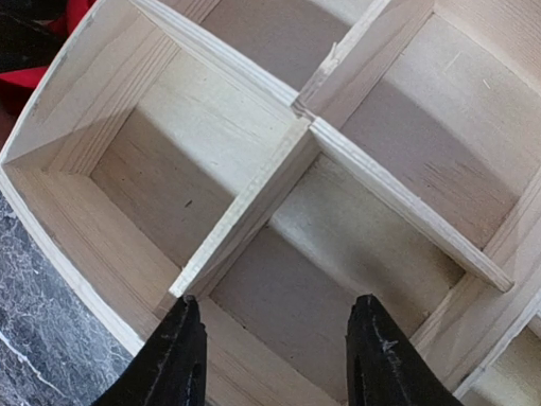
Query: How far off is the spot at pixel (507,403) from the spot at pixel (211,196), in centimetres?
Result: 15.3cm or so.
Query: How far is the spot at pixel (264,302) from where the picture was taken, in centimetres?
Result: That's 13.5cm.
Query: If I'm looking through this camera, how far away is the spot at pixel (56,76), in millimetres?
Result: Close to 101mm.
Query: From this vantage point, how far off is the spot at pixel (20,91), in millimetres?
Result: I'd estimate 132mm.
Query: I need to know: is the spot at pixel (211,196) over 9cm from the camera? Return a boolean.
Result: True
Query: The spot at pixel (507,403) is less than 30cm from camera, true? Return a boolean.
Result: True
